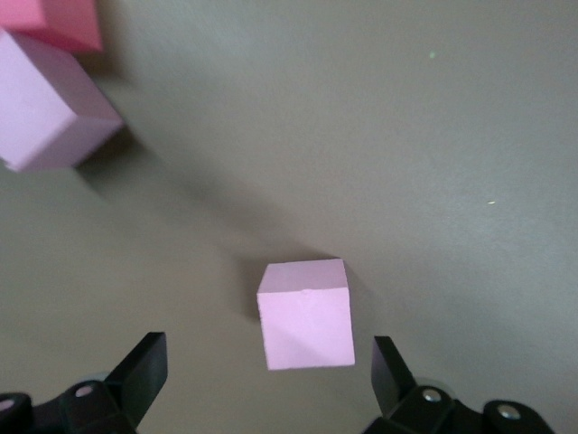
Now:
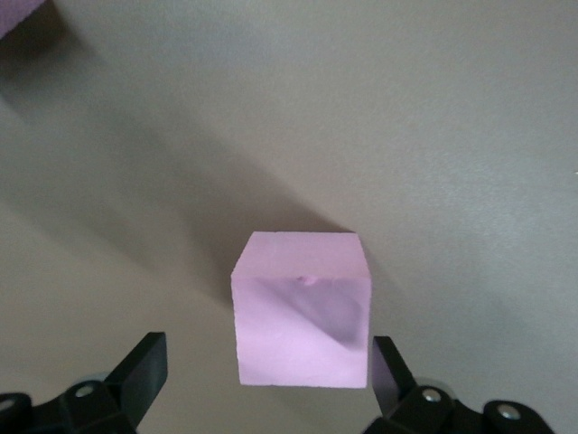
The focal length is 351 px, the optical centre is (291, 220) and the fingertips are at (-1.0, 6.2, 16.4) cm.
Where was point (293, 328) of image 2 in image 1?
[300, 326]
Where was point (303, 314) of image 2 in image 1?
[306, 316]
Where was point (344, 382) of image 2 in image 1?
[339, 362]
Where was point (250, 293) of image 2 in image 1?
[270, 305]
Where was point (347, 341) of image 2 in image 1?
[337, 332]
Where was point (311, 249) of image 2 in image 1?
[309, 273]
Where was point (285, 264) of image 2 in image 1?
[292, 284]
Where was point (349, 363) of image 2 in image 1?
[341, 348]
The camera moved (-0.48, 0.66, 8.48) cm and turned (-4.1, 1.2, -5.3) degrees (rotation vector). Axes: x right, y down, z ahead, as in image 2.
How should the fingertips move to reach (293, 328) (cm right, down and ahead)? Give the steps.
Match in image 1: (300, 326)
Lens distortion: small
With the camera's turn undone = (300, 326) rotated by (4.1, -1.2, 5.3) degrees = (284, 299)
Shift in y = 299 − 328 = -29 px
Pixels from centre = 299 − 220 = 79 px
Depth = (focal length × move down − pixels from centre × move ahead) / shift = (351 × 0.66 − 79 × 8.48) / (-29) = (231.66 − 669.92) / (-29) = -438.26 / (-29) = 15.1 cm
Right of the camera = (x − centre x) × depth / focal length = (293 − 291) × 15.1 / 351 = 0.1 cm
Down from the camera = (y − centre y) × depth / focal length = (328 − 220) × 15.1 / 351 = 4.6 cm
Offset = (right, down, depth) − fingertips = (0.1, 4.6, 15.1) − (-1.0, 6.2, 16.4) = (1.1, -1.6, -1.3) cm
Is that point where the fingertips would close? maybe
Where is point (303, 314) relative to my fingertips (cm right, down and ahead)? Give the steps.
Match in image 1: (306, 316)
Lens distortion: small
With the camera's turn undone = (306, 316) rotated by (4.1, -1.2, 5.3) degrees = (291, 290)
Shift in y = 290 − 314 = -24 px
Pixels from centre = 290 − 220 = 70 px
Depth = (focal length × move down − pixels from centre × move ahead) / shift = (351 × 0.66 − 70 × 8.48) / (-24) = (231.66 − 593.6) / (-24) = -361.94 / (-24) = 15.1 cm
Right of the camera = (x − centre x) × depth / focal length = (303 − 291) × 15.1 / 351 = 0.5 cm
Down from the camera = (y − centre y) × depth / focal length = (314 − 220) × 15.1 / 351 = 4.0 cm
Offset = (right, down, depth) − fingertips = (0.5, 4.0, 15.1) − (-1.0, 6.2, 16.4) = (1.5, -2.2, -1.3) cm
Is that point where the fingertips would close? no
